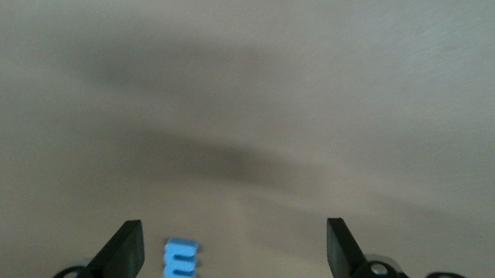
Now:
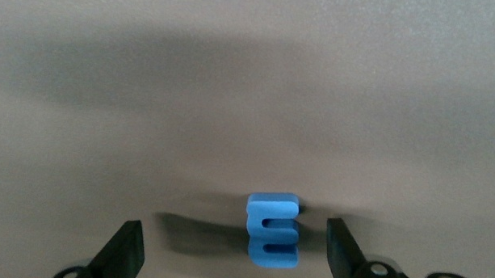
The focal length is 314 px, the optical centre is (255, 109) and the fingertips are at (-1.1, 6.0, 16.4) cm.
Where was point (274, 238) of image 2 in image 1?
[180, 268]
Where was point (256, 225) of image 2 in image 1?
[169, 258]
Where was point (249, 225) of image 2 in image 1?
[165, 257]
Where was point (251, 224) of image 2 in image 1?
[166, 257]
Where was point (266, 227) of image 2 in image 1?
[175, 259]
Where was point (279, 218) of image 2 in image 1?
[183, 255]
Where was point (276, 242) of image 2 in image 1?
[180, 270]
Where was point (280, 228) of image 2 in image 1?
[184, 260]
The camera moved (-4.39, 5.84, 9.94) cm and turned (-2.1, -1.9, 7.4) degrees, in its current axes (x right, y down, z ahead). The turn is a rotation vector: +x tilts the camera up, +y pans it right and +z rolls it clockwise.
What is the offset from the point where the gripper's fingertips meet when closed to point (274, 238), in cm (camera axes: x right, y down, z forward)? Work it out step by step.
Same point in image 1: (180, 268)
Lens distortion: small
Corrected for the turn = (180, 268) rotated by (2.1, 1.9, -7.4) degrees = (212, 260)
Parallax in x = 212 - 274 = -62 px
Pixels from centre = 212 - 255 = -43 px
Depth = (focal length × move right - pixels from centre × move ahead) / parallax = (314 × (-4.39) - (-43) × 9.94) / (-62) = (-1378.46 - (-427.42)) / (-62) = -951.04 / (-62) = 15.3 cm
Right of the camera = (x - centre x) × depth / focal length = (274 - 255) × 15.3 / 314 = 0.9 cm
Down from the camera = (y - centre y) × depth / focal length = (238 - 109) × 15.3 / 314 = 6.3 cm
Offset = (right, down, depth) - fingertips = (0.9, 6.3, 15.3) - (-1.1, 6.0, 16.4) = (2.0, 0.3, -1.1) cm
Would the fingertips close on that exact spot? maybe
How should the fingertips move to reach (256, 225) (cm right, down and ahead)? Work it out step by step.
Same point in image 1: (169, 258)
Lens distortion: small
Corrected for the turn = (169, 258) rotated by (2.1, 1.9, -7.4) degrees = (200, 252)
Parallax in x = 200 - 256 = -56 px
Pixels from centre = 200 - 255 = -55 px
Depth = (focal length × move right - pixels from centre × move ahead) / parallax = (314 × (-4.39) - (-55) × 9.94) / (-56) = (-1378.46 - (-546.7)) / (-56) = -831.76 / (-56) = 14.9 cm
Right of the camera = (x - centre x) × depth / focal length = (256 - 255) × 14.9 / 314 = 0.0 cm
Down from the camera = (y - centre y) × depth / focal length = (225 - 109) × 14.9 / 314 = 5.5 cm
Offset = (right, down, depth) - fingertips = (0.0, 5.5, 14.9) - (-1.1, 6.0, 16.4) = (1.1, -0.5, -1.5) cm
Would the fingertips close on that exact spot? yes
